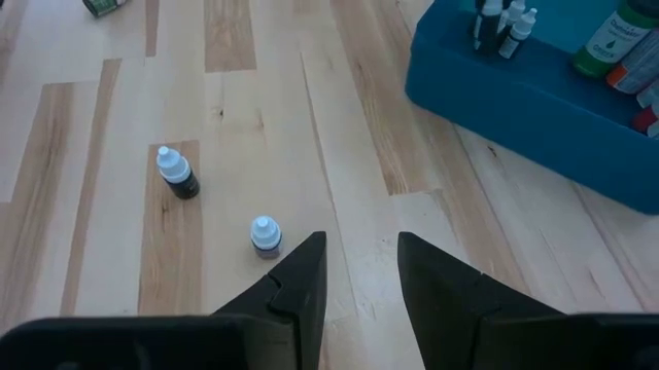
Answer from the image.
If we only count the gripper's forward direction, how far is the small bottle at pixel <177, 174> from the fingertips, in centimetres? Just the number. 11
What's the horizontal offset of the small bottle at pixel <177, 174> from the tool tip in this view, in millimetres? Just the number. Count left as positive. 108
